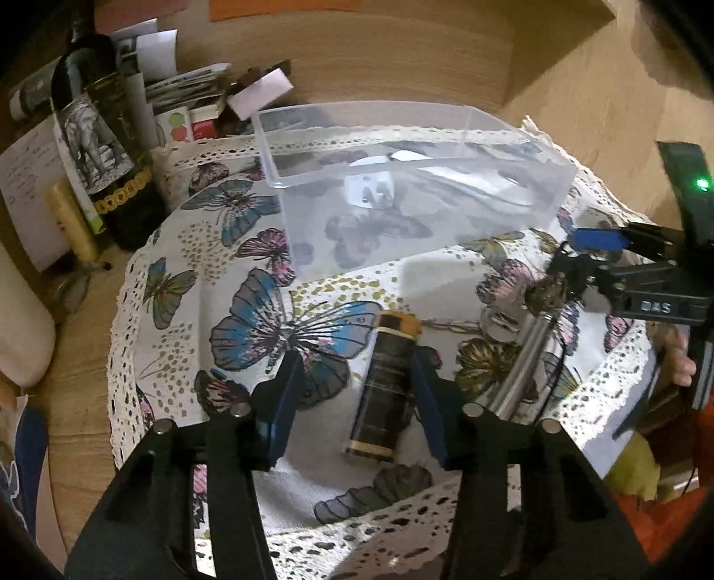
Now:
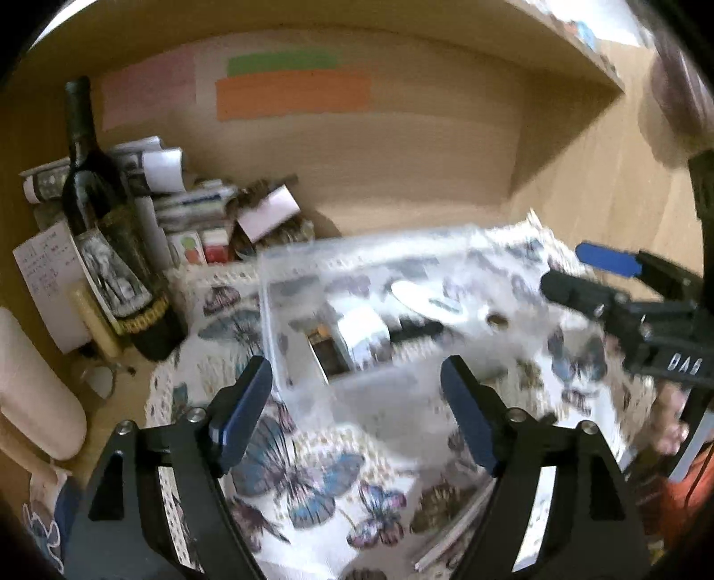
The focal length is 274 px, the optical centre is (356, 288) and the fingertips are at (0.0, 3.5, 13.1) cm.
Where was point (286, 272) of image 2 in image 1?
[279, 146]
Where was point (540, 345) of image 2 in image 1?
[550, 217]
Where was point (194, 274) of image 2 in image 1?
[181, 151]
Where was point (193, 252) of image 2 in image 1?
[180, 129]
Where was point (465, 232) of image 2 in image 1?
[461, 122]
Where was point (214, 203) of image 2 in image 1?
[206, 77]
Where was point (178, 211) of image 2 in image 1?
[168, 87]
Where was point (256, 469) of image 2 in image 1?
[244, 333]
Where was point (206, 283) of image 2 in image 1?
[192, 163]
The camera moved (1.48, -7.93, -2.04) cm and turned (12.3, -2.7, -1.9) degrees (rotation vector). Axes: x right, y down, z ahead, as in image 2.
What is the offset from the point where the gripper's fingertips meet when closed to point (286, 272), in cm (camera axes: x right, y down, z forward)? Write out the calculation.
Same point in image 1: (279, 146)
Lens distortion: too large to triangulate
Estimated depth ≈ 31.3 cm
Right of the camera ≈ -8.3 cm
Down from the camera ≈ -1.8 cm
From the fingertips = (right, down, depth) - fingertips = (-8.3, -1.8, 31.3) - (0.0, 3.5, 13.1) = (-8.3, -5.3, 18.2) cm
Between the fingers? no
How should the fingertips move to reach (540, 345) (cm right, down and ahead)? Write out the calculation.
Same point in image 1: (550, 217)
Lens distortion: too large to triangulate
Estimated depth ≈ 24.2 cm
Right of the camera ≈ 19.7 cm
Down from the camera ≈ 6.2 cm
From the fingertips = (right, down, depth) - fingertips = (19.7, 6.2, 24.2) - (0.0, 3.5, 13.1) = (19.7, 2.7, 11.1) cm
Between the fingers? no
